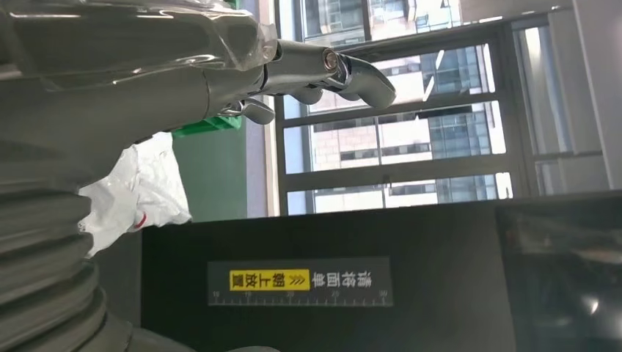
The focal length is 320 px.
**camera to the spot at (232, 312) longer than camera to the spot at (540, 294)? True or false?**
true

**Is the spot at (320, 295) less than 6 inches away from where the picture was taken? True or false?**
false

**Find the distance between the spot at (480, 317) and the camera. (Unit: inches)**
12

